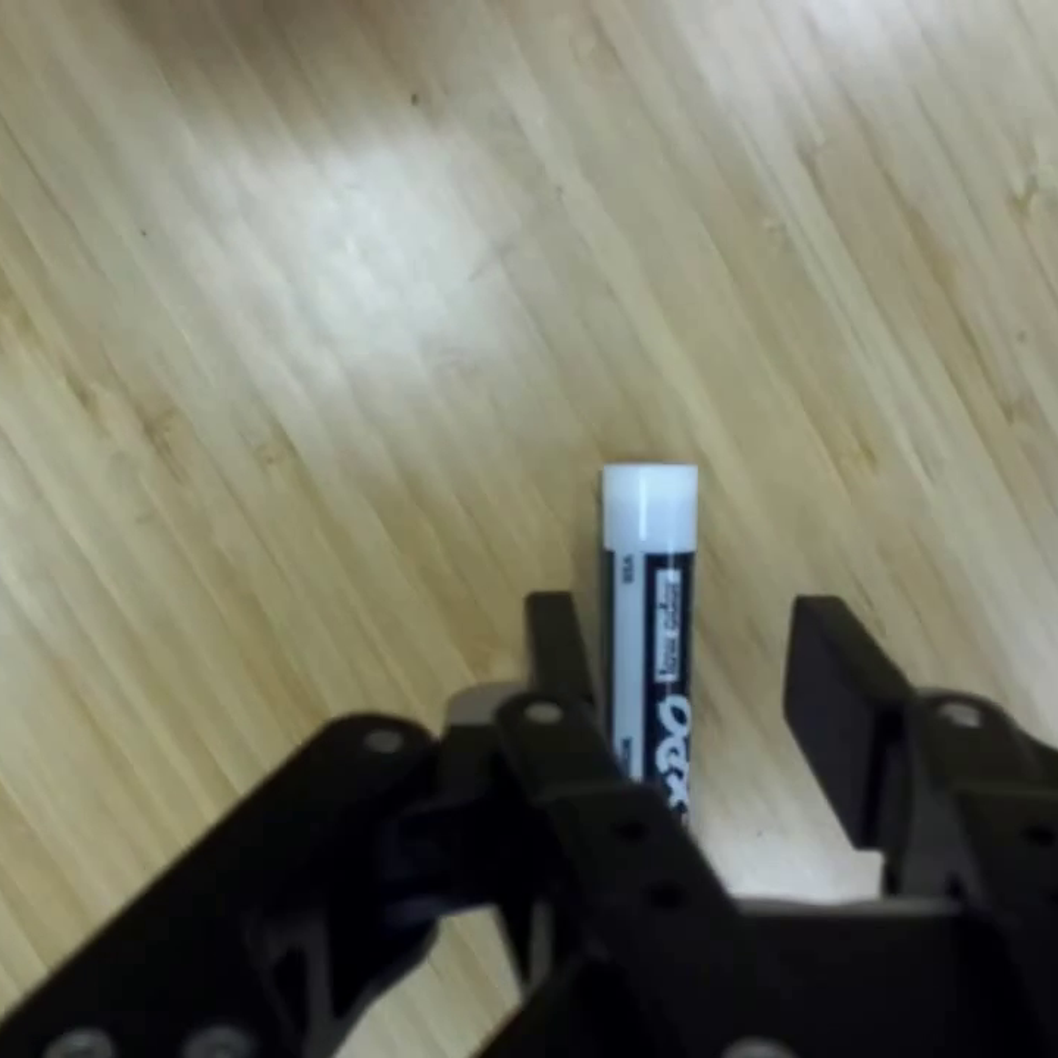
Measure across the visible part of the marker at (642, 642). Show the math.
Physical size ≈ 1.5 cm
Edge pixels: (609, 642), (689, 642)
Size in the image = 689 - 609 = 80 px
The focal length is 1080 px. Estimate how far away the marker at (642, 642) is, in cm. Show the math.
Depth = focal length * physical size / size in the image = 1080 * 1.5 / 80 = 20.2 cm
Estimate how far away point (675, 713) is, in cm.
20.5
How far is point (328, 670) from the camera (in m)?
0.220
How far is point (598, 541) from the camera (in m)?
0.217
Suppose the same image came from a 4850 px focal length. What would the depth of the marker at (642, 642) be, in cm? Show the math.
Depth = focal length * physical size / size in the image = 4850 * 1.5 / 80 = 90.9 cm
